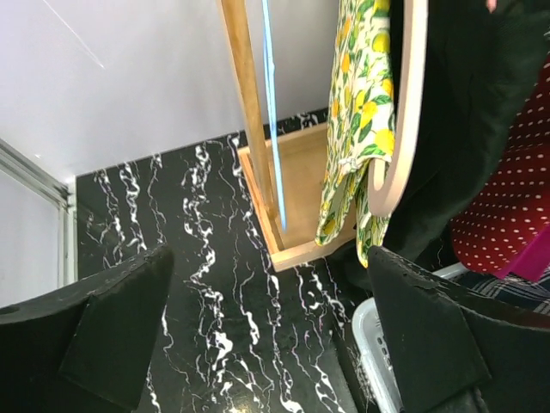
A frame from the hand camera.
- Under 30 cm from my fingertips to the lemon-print garment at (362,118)?
- Yes
- In which lateral direction, left or right, does the wooden post sit relative to the gripper? Tell me briefly.
- Hmm, left.
- On which side, left or right, of the fingers is the plaid cloth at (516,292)? Tell me briefly.
- Should be right.
